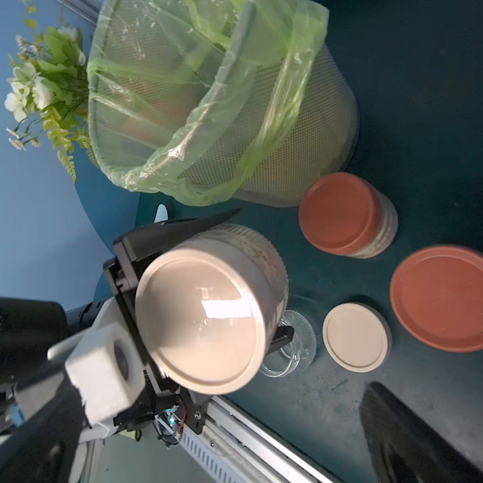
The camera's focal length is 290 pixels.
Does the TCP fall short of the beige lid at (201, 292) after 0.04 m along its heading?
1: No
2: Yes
2

